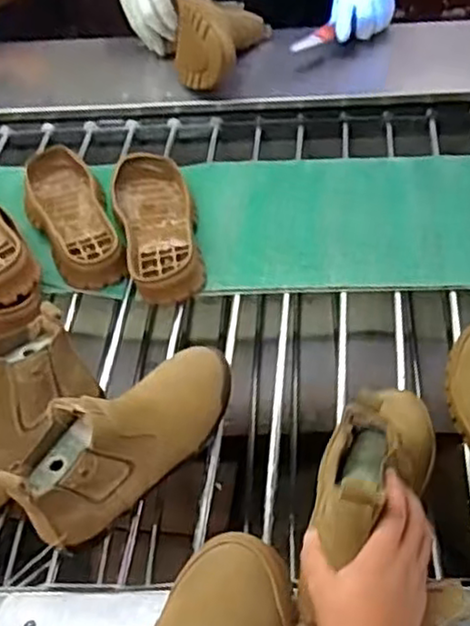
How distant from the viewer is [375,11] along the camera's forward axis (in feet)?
4.197

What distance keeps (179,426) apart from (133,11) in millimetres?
887

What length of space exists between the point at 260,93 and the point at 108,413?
0.816 metres

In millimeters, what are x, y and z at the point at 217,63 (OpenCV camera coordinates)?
(-22, -394, 1175)

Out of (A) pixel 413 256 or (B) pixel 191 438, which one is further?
(A) pixel 413 256

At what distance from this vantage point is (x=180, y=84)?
1308mm

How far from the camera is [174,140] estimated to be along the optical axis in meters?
1.237

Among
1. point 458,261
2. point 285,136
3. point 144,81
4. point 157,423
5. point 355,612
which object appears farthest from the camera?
point 144,81

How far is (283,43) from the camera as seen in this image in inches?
53.34

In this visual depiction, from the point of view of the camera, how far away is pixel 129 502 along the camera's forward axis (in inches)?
26.86

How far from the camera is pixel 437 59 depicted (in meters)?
1.274

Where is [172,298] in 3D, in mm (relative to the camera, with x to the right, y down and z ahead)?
(-81, -16, 929)

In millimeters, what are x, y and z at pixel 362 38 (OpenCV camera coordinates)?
(234, -487, 1289)

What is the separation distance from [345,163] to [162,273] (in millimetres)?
354

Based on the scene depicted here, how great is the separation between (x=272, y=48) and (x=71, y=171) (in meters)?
0.465

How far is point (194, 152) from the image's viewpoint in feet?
3.996

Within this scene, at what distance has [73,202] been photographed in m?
1.120

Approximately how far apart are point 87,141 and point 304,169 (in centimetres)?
41.0

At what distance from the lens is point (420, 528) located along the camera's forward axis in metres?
0.495

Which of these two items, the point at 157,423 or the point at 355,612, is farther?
the point at 157,423

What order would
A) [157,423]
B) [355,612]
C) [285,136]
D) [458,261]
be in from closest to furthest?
1. [355,612]
2. [157,423]
3. [458,261]
4. [285,136]

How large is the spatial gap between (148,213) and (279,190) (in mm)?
200

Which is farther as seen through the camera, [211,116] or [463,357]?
[211,116]
